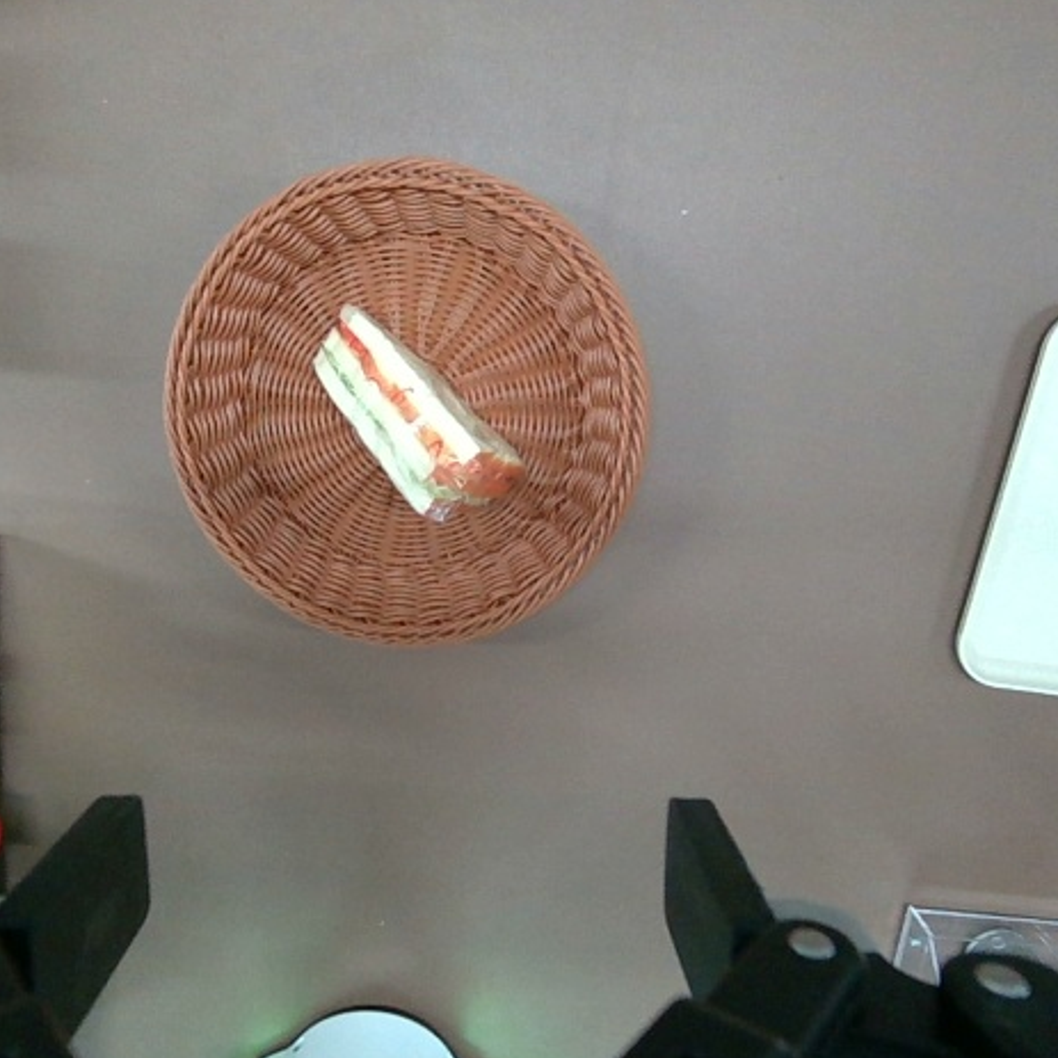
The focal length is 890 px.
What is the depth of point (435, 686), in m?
0.635
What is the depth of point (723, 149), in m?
0.543
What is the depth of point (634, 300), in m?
0.566
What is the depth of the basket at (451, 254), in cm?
52.8
